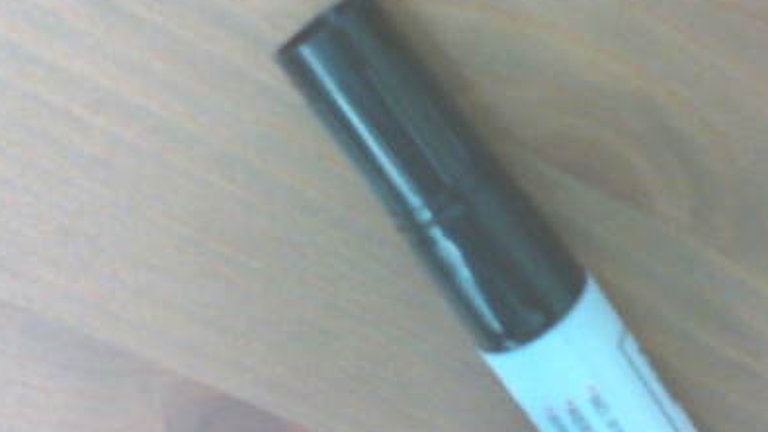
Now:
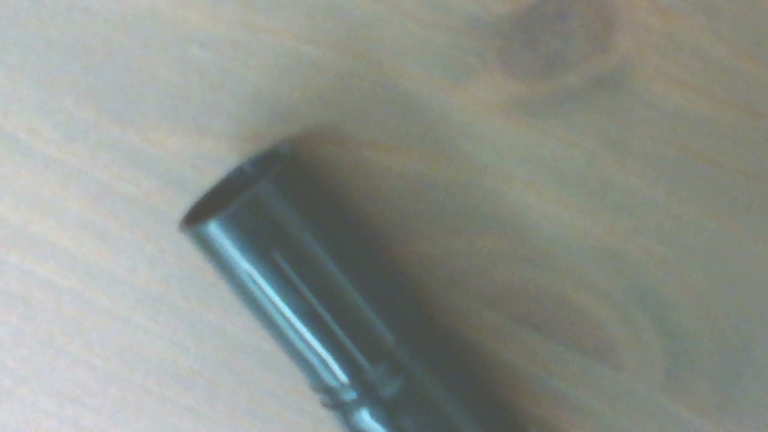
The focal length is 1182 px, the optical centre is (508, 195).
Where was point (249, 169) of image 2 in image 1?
[327, 11]
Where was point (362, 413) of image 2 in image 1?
[435, 232]
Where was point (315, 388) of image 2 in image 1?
[391, 213]
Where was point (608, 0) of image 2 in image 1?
out of view
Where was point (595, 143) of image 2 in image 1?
out of view
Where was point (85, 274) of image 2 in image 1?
[166, 136]
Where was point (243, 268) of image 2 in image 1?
[330, 85]
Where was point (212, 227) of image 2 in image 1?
[304, 50]
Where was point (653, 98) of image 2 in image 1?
out of view
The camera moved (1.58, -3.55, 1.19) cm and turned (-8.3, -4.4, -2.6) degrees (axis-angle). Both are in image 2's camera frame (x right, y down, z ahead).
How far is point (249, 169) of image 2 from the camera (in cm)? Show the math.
In image 1: (327, 11)
Lens distortion: small
Without the rotation = (327, 11) rotated by (8.3, 4.4, 2.6) degrees = (427, -174)
Shift in y = -174 - 169 = -343 px
Pixels from centre = -174 - 195 = -369 px
Depth = (focal length * move down - pixels from centre * move ahead) / shift = (1182 * (-3.55) - (-369) * 1.19) / (-343) = (-4196.1 - (-439.11)) / (-343) = -3756.99 / (-343) = 11.0 cm
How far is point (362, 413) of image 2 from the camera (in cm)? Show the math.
In image 1: (435, 232)
Lens distortion: small
Without the rotation = (435, 232) rotated by (8.3, 4.4, 2.6) degrees = (528, 59)
Shift in y = 59 - 413 = -354 px
Pixels from centre = 59 - 195 = -136 px
Depth = (focal length * move down - pixels from centre * move ahead) / shift = (1182 * (-3.55) - (-136) * 1.19) / (-354) = (-4196.1 - (-161.84)) / (-354) = -4034.26 / (-354) = 11.4 cm
